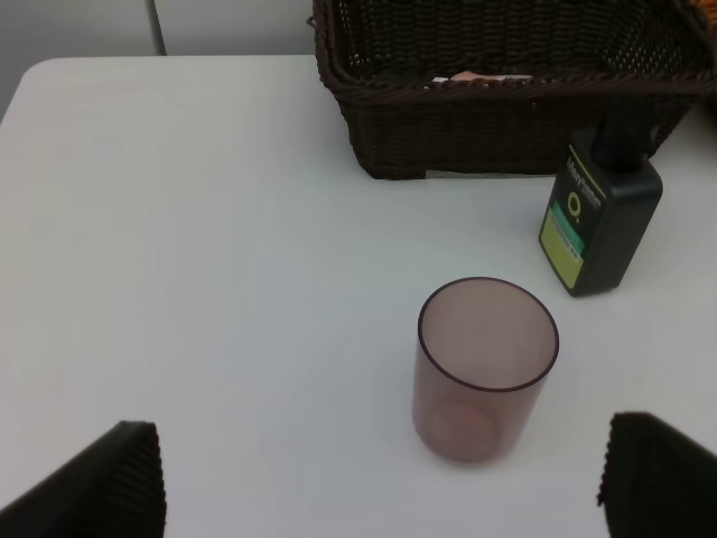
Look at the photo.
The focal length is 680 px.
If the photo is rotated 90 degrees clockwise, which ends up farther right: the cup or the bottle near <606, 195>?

The bottle.

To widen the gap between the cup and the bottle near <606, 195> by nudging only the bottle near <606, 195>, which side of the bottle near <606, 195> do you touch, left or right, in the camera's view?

Left.

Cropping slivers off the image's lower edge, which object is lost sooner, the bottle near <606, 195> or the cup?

The cup.

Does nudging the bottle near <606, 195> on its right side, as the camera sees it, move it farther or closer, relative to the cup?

Closer.

